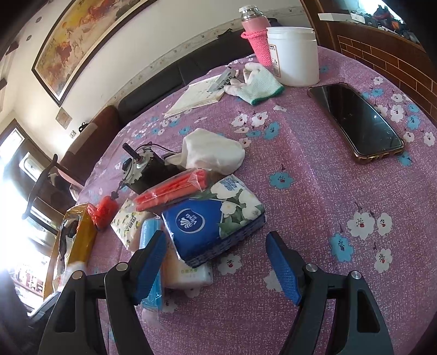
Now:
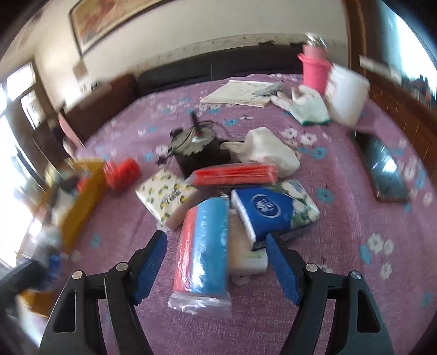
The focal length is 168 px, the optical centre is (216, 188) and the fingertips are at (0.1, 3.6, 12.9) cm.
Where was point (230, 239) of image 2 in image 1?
[167, 257]
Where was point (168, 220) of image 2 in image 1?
[130, 245]
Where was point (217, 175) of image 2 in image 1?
[151, 197]
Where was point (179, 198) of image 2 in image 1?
[135, 224]
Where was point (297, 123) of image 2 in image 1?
[248, 106]
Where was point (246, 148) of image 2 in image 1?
[184, 157]
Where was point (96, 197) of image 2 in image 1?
[90, 235]
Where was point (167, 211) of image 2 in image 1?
[128, 238]
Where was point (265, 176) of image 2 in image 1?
[190, 185]
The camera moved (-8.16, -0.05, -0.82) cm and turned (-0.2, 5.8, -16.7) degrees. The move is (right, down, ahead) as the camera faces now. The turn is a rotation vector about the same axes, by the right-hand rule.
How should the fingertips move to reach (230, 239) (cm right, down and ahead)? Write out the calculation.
Match in image 1: (167, 257)
Lens distortion: small
With the camera's turn undone = (167, 257) rotated by (0.2, -5.8, 16.7) degrees = (129, 239)
Parallax in x = 129 − 230 = -101 px
Pixels from centre = 129 − 216 = -87 px
Depth = (focal length × move right − pixels from centre × move ahead) ÷ parallax = (168 × (-8.16) − (-87) × (-0.82)) ÷ (-101) = (-1370.88 − 71.34) ÷ (-101) = -1442.22 ÷ (-101) = 14.3 cm
Right of the camera ≈ 1.3 cm
Down from the camera ≈ 4.5 cm
Offset = (right, down, depth) − fingertips = (1.3, 4.5, 14.3) − (0.1, 3.6, 12.9) = (1.2, 0.9, 1.4) cm
Between the fingers? maybe
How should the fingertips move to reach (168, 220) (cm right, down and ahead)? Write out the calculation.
Match in image 1: (130, 245)
Lens distortion: too large to triangulate
Depth by eye ≈ 16.5 cm
Right of the camera ≈ -4.9 cm
Down from the camera ≈ 3.3 cm
Offset = (right, down, depth) − fingertips = (-4.9, 3.3, 16.5) − (0.1, 3.6, 12.9) = (-5.0, -0.3, 3.6) cm
Between the fingers? no
